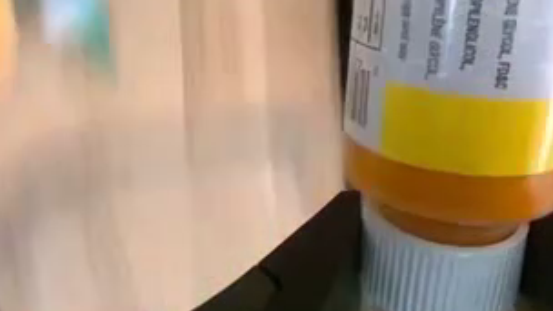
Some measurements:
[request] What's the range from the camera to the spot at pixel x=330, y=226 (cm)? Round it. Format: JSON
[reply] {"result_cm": 9}
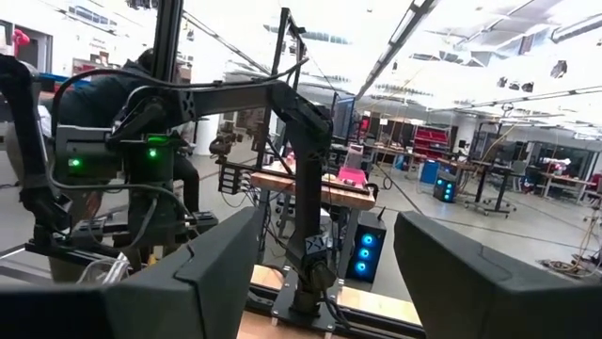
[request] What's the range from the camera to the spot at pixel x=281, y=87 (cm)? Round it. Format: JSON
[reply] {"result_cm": 47}
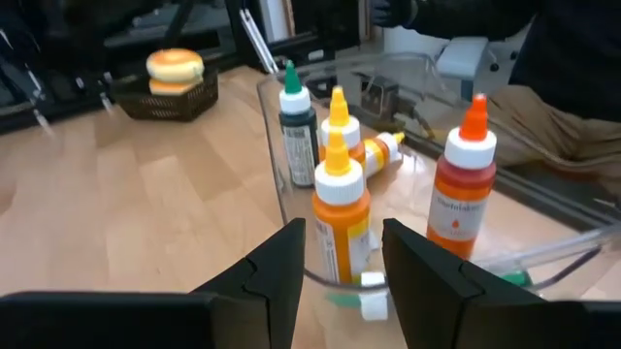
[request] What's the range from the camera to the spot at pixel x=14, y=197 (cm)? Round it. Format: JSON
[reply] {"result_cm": 39}
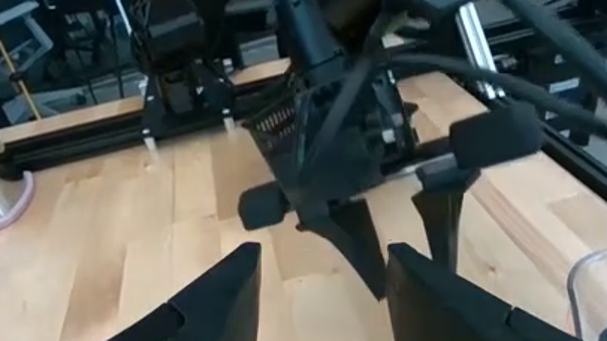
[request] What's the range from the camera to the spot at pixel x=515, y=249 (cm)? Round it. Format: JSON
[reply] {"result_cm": 40}
